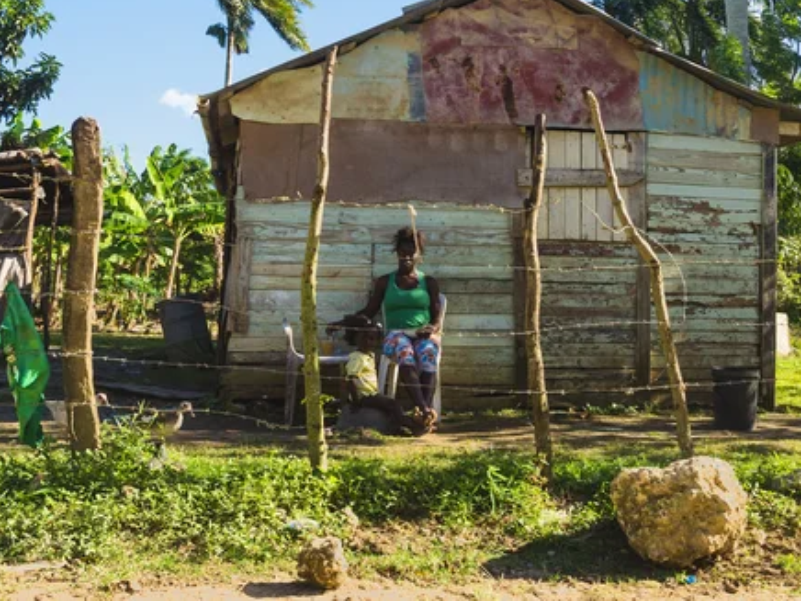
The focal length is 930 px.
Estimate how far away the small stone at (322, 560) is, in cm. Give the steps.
Edges: (324, 536), (324, 590)
True size: about 23.8 cm
Apparent size = 590 - 536 = 54 px
Distance = focal length * true size / apparent size = 930 * 23.8 / 54 = 409.9 cm
